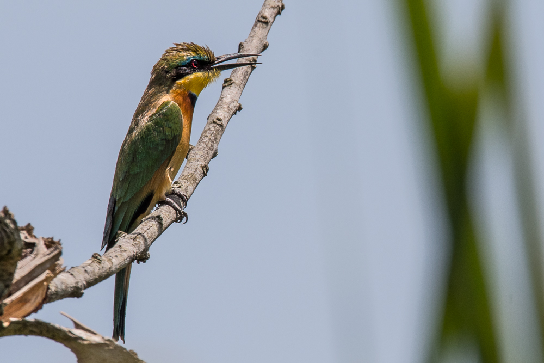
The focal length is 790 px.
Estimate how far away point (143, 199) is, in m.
0.40
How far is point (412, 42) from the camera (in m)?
0.17
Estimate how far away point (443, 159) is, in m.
0.17
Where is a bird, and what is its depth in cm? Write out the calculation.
Position in the image: (157, 149)
Endpoints: (113, 338), (196, 44)
Span in pixels = √((196 − 113)² + (338 − 44)²) = 305 px
Actual span ≈ 15.8 cm
Distance = focal length × actual span ÷ span in pixels = 790 × 15.8 ÷ 305 = 40.9 cm
